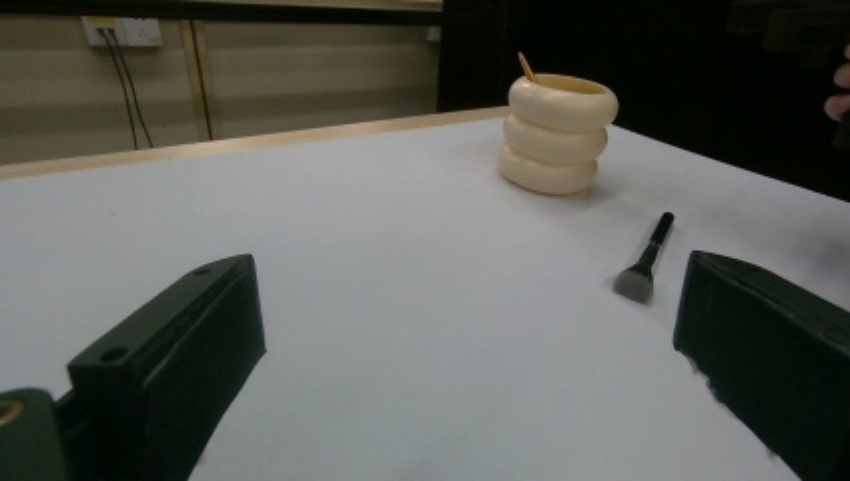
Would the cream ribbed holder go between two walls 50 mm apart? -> No.
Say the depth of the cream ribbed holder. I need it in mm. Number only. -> 379
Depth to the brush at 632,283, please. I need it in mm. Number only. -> 295
